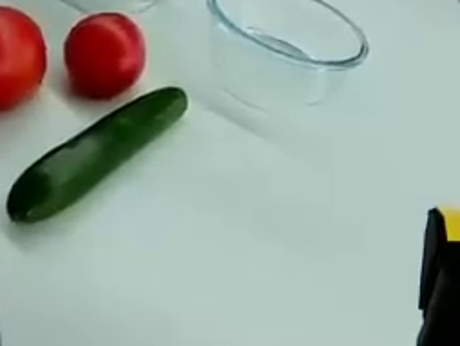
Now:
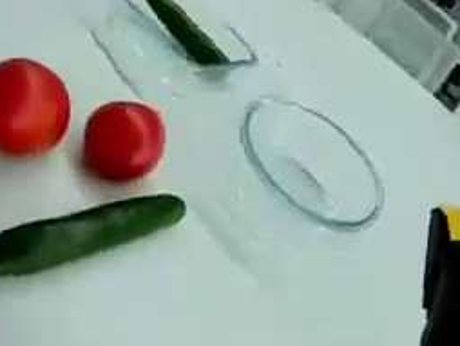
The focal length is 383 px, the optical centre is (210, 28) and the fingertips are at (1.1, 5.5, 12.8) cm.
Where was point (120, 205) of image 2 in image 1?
[123, 111]
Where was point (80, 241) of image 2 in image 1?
[98, 160]
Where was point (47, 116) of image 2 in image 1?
[26, 55]
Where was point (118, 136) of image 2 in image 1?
[100, 48]
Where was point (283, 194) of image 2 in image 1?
[275, 53]
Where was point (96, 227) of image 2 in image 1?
[109, 139]
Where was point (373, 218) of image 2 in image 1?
[364, 54]
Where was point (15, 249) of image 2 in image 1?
[37, 191]
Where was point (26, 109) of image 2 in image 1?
[4, 54]
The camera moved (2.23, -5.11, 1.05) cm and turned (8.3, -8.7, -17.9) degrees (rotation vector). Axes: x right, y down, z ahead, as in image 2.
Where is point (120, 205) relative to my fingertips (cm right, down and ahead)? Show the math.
Match in image 1: (123, 111)
Lens distortion: too large to triangulate
Estimated depth ~ 24.3 cm
Right of the camera ~ -6.3 cm
Down from the camera ~ 12.4 cm
From the fingertips = (right, down, depth) - fingertips = (-6.3, 12.4, 24.3) - (1.1, 5.5, 12.8) = (-7.4, 6.9, 11.5) cm
Between the fingers? no
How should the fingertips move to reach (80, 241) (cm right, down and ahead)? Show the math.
Match in image 1: (98, 160)
Lens distortion: too large to triangulate
Estimated depth ~ 20.4 cm
Right of the camera ~ -8.2 cm
Down from the camera ~ 13.5 cm
From the fingertips = (right, down, depth) - fingertips = (-8.2, 13.5, 20.4) - (1.1, 5.5, 12.8) = (-9.3, 8.0, 7.6) cm
Between the fingers? no
